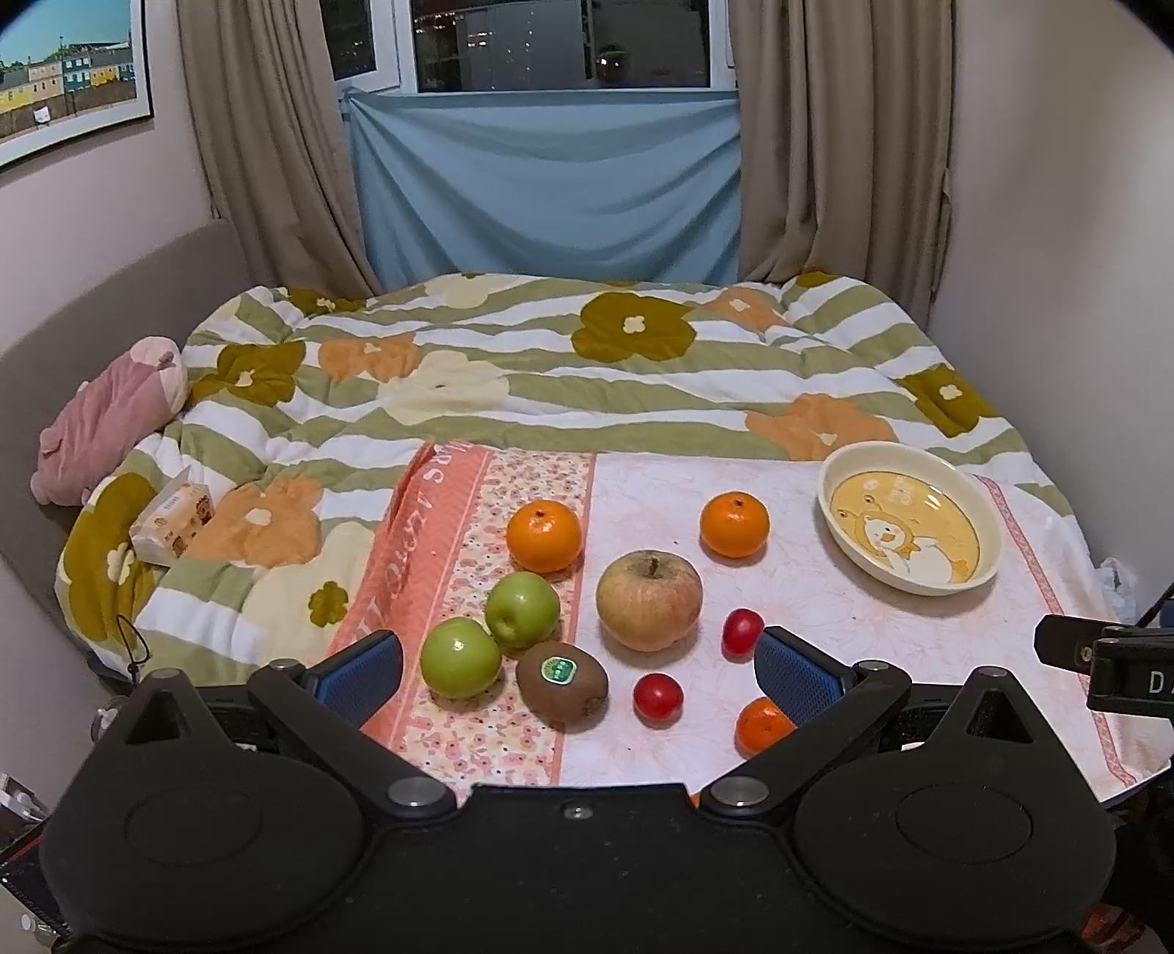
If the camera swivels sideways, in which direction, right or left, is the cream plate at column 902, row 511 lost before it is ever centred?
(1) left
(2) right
1
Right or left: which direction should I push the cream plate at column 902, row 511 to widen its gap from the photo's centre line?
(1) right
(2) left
1
